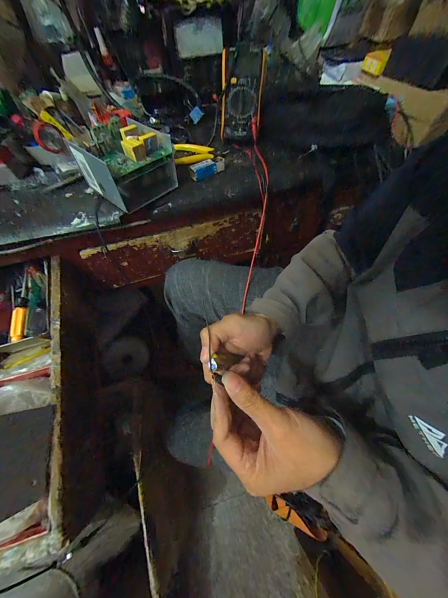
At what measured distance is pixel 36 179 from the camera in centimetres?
38.7

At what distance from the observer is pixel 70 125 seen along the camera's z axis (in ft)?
1.454

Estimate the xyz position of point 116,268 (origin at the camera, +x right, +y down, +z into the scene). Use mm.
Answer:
(-232, -66, 430)

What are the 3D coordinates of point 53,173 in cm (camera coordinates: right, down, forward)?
(-33.3, -24.6, 38.8)

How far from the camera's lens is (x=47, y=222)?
331 mm

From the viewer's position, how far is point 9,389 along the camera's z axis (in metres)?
0.309

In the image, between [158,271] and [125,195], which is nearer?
[125,195]

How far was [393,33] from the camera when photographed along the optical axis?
15.56 inches

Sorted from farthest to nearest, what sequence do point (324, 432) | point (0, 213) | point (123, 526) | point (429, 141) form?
point (123, 526), point (429, 141), point (0, 213), point (324, 432)

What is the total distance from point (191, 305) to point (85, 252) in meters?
0.227

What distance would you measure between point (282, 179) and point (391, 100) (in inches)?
8.92

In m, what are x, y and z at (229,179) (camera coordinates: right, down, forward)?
(0.010, -0.230, 0.381)

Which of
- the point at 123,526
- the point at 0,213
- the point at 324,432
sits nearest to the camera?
the point at 324,432

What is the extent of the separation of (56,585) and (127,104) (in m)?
1.078

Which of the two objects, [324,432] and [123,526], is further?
[123,526]

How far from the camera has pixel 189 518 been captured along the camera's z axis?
0.526 metres

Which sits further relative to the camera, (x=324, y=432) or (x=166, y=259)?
(x=166, y=259)

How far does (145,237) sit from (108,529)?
0.652m

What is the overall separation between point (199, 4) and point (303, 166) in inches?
18.05

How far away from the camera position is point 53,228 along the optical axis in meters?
0.324

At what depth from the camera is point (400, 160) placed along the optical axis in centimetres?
40.4

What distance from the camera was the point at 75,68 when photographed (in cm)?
53.1

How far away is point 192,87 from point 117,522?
1.185 m
